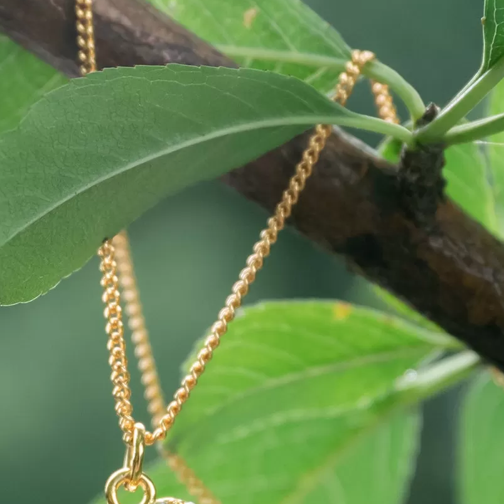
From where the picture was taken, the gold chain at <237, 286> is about 5.4in away.
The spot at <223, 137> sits 4.6in from the camera.
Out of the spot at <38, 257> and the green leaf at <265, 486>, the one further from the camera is the green leaf at <265, 486>.
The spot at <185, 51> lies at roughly 5.1in from the camera.
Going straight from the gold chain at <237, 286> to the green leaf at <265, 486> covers 1.5in.
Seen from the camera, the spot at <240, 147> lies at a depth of 4.7in.
